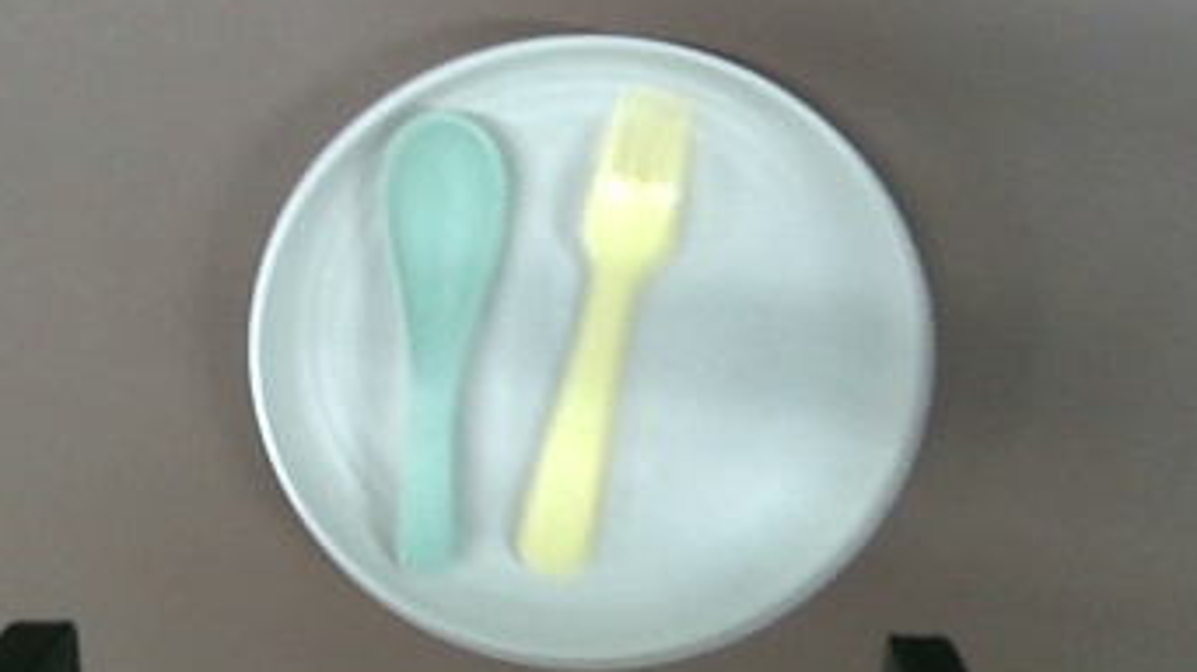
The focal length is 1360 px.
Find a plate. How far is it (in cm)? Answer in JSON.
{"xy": [778, 358], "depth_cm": 42.3}
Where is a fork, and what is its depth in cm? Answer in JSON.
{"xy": [631, 218], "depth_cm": 40.4}
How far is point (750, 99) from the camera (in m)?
0.400
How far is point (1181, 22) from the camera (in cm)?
39.9
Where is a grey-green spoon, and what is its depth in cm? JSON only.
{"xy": [442, 166], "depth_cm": 39.9}
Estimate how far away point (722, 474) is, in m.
0.433
